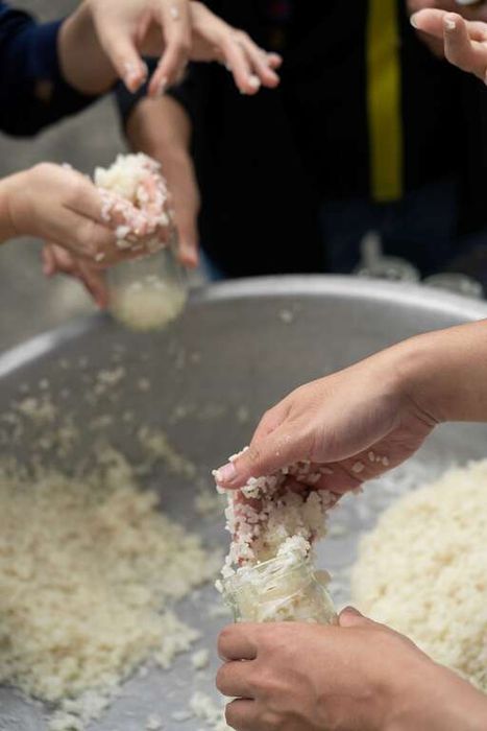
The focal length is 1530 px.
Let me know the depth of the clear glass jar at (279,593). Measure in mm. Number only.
1073
